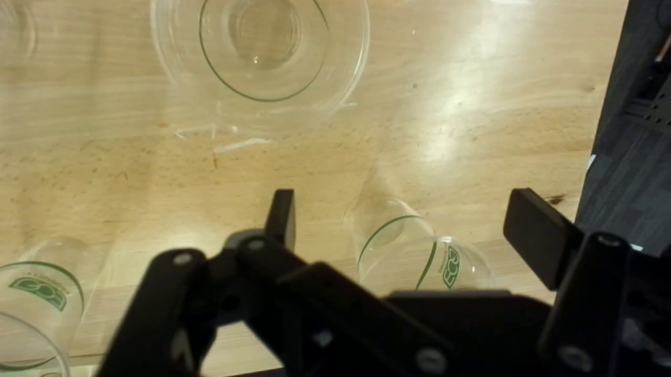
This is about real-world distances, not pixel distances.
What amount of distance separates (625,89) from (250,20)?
5.162 feet

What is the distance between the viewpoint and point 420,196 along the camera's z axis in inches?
13.98

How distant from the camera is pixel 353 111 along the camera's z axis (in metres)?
0.315

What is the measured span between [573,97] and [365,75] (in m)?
0.189

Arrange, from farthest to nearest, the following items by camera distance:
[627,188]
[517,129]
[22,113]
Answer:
[627,188] > [517,129] > [22,113]

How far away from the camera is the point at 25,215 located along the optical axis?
30.8cm

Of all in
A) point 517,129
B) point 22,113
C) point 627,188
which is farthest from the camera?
point 627,188

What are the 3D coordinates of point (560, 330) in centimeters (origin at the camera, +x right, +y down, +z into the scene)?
(4.3, 2.7, 7.4)

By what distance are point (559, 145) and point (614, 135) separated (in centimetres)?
137.5

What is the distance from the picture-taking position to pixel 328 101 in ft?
1.011

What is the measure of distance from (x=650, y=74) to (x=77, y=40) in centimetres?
173.3

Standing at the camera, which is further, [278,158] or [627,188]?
[627,188]

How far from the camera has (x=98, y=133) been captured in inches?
11.50

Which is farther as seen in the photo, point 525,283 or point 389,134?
point 525,283

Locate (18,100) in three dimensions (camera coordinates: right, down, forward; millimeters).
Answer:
(-229, -64, 276)

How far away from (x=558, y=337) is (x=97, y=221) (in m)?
0.343

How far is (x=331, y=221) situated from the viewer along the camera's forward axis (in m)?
0.349

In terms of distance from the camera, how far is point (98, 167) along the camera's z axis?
30.2 cm

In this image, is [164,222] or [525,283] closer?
[164,222]

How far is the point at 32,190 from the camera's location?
30.2cm

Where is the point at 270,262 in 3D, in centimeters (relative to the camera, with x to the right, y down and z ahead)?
(-1.7, 1.9, 10.1)

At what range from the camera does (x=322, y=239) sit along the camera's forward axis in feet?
1.160
